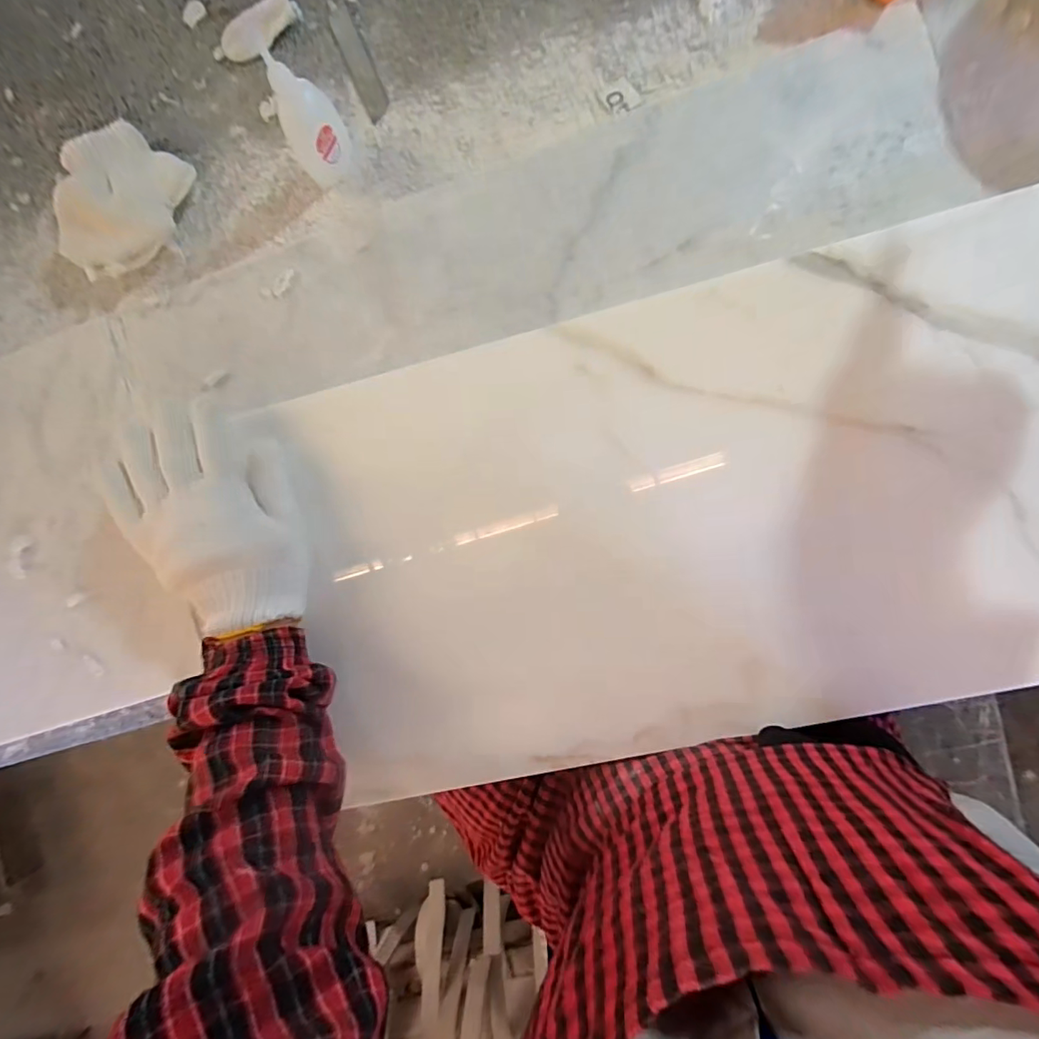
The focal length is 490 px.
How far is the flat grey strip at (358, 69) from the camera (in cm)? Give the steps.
Edges: (333, 0), (381, 118)
True span ≈ 9.8 cm
Apparent span = √((381 − 333)² + (118 − 0)²) = 127 px
Depth = focal length × true span / apparent span = 490 × 9.8 / 127 = 37.8 cm
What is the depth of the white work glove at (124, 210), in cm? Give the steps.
Edges: (118, 119), (118, 277)
True span ≈ 12.0 cm
Apparent span = 277 − 119 = 158 px
Depth = focal length × true span / apparent span = 490 × 12.0 / 158 = 37.2 cm
